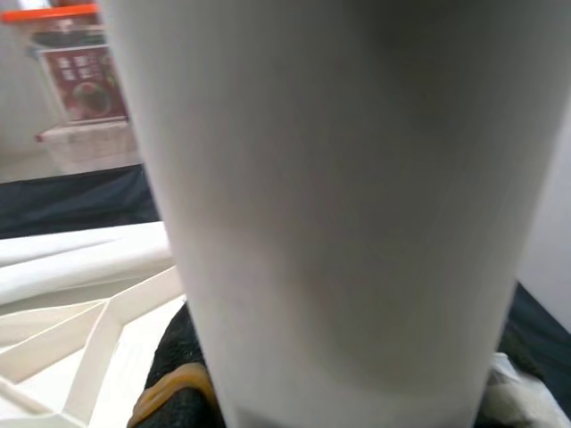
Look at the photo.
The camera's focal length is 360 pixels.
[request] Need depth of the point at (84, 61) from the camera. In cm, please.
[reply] Roughly 91.0 cm
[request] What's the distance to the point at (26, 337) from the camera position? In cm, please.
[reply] Roughly 32.3 cm
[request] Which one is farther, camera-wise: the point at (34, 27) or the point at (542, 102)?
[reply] The point at (34, 27)
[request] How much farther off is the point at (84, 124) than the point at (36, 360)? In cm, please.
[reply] Roughly 68.7 cm
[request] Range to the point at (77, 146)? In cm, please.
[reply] Roughly 98.3 cm
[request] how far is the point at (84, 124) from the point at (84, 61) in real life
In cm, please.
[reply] Roughly 16.4 cm
